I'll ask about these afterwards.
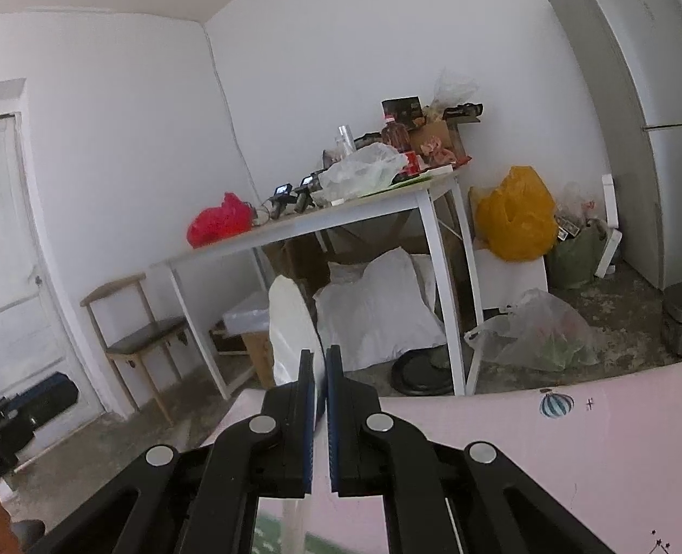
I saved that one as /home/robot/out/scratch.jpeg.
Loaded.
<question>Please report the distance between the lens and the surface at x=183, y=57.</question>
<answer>2.00 m</answer>
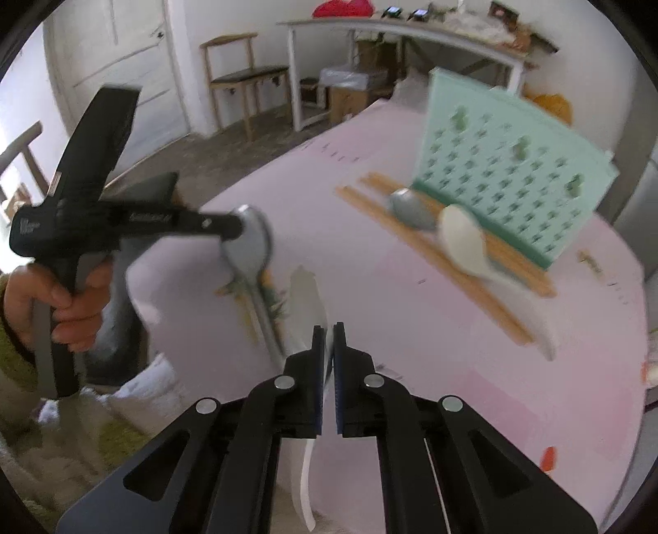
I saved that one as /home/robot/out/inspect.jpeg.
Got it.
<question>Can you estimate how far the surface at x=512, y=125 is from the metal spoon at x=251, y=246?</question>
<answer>0.25 m</answer>
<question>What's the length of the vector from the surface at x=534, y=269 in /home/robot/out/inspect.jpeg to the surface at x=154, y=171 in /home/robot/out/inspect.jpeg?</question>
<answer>1.77 m</answer>
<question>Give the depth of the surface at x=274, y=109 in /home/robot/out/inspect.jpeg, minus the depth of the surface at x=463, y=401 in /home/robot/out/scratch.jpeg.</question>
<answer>1.30 m</answer>
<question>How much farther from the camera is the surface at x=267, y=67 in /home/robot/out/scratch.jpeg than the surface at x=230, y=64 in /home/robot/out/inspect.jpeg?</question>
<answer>0.92 m</answer>
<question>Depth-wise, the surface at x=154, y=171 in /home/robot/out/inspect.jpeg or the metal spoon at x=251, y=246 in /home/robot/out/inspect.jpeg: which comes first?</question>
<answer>The metal spoon at x=251, y=246 in /home/robot/out/inspect.jpeg</answer>
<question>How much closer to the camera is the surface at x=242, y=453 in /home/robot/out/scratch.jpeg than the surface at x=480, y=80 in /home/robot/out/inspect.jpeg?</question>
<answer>1.03 m</answer>
